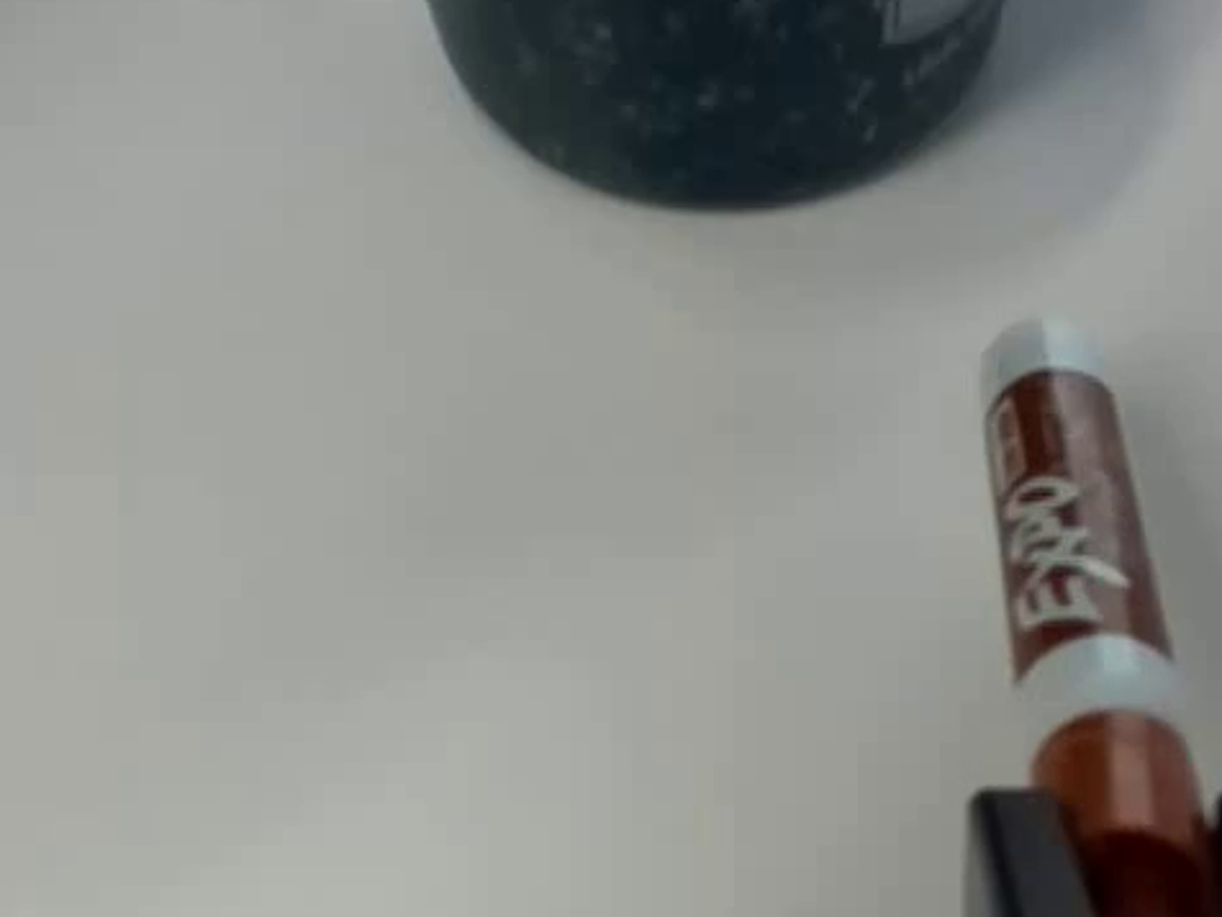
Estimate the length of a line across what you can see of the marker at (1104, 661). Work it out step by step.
Physical size ≈ 1.6 cm
Opposite edges: (1017, 680), (1173, 647)
Apparent size = √((1173 − 1017)² + (680 − 647)²) = 159 px
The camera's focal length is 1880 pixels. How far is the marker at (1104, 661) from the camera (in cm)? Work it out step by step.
Depth = focal length × physical size ÷ apparent size = 1880 × 1.6 ÷ 159 = 18.9 cm
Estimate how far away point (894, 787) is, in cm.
25.7
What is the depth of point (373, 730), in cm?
26.1
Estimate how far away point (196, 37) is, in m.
0.31
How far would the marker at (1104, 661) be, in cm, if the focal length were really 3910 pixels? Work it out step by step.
Depth = focal length × physical size ÷ apparent size = 3910 × 1.6 ÷ 159 = 39.3 cm
